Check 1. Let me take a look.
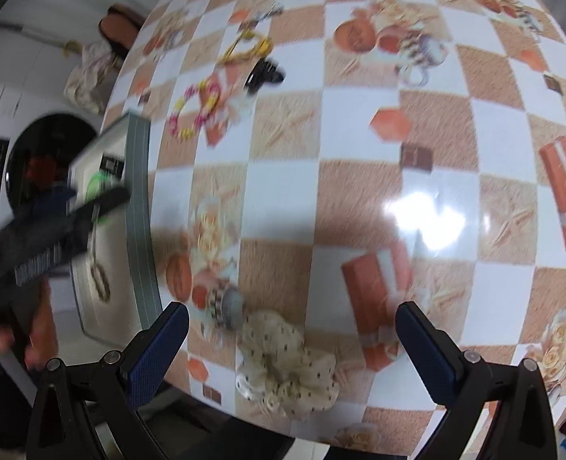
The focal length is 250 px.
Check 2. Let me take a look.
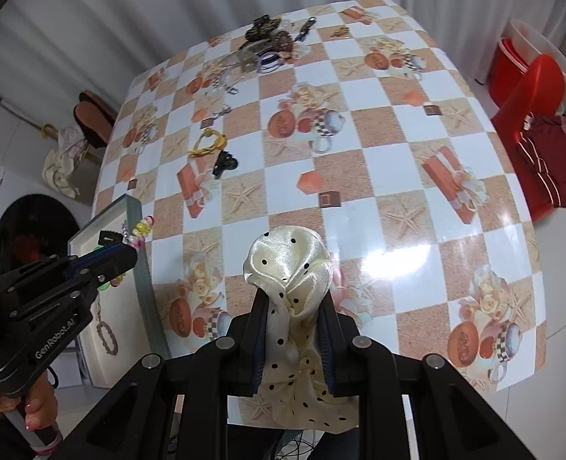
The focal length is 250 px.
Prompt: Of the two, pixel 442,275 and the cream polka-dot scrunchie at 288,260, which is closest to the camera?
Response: cream polka-dot scrunchie at 288,260

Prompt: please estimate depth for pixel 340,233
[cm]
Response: 26.6

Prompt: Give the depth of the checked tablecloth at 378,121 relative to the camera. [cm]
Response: 28.7

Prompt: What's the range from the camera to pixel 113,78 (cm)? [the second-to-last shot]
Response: 91.7

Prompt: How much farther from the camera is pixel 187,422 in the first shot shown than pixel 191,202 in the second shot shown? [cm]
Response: 54.9

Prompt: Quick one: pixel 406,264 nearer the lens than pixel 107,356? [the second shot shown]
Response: yes

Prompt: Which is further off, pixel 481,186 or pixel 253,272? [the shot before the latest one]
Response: pixel 253,272

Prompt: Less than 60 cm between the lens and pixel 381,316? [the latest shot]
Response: yes

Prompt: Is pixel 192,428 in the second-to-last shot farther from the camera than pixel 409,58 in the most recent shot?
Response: yes

